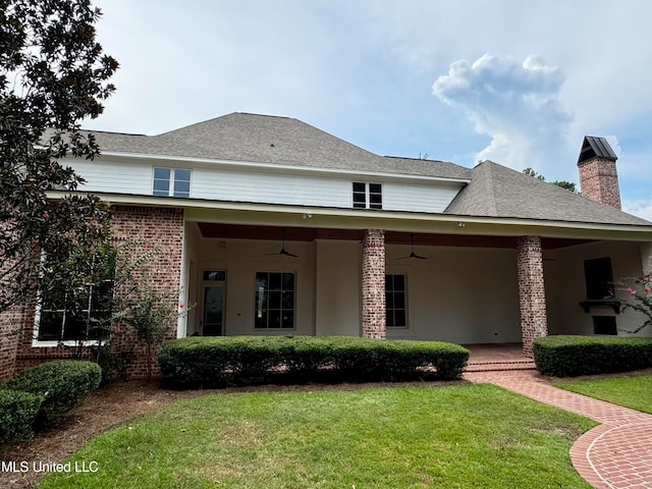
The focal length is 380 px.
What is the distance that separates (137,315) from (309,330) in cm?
683

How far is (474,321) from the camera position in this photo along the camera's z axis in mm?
14203

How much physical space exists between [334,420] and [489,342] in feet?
35.5

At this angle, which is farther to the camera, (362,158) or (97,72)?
(362,158)

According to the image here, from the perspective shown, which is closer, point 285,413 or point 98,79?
point 98,79

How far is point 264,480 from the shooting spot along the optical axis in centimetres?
356

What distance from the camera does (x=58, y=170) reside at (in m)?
4.34

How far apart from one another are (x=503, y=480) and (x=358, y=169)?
11683mm

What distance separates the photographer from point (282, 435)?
467 cm

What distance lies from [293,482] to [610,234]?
38.7 feet

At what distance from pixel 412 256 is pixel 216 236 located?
21.9 feet

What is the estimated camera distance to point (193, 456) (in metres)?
4.03

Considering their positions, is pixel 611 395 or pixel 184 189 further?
pixel 184 189

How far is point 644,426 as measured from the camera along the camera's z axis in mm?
5316

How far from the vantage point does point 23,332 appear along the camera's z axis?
747 cm

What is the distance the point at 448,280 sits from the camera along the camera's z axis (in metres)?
14.2

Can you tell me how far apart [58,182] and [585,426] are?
748cm

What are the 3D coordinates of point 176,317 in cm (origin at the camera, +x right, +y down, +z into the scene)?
(-310, 151, 784)

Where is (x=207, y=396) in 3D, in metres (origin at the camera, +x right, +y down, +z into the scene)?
(-2.05, 2.63, 6.50)

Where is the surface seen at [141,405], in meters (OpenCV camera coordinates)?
(-2.96, 2.58, 6.03)

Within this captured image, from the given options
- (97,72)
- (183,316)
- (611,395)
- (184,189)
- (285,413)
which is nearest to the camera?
(97,72)

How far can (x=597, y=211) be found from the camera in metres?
12.3

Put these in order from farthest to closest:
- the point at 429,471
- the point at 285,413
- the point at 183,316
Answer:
the point at 183,316 > the point at 285,413 > the point at 429,471
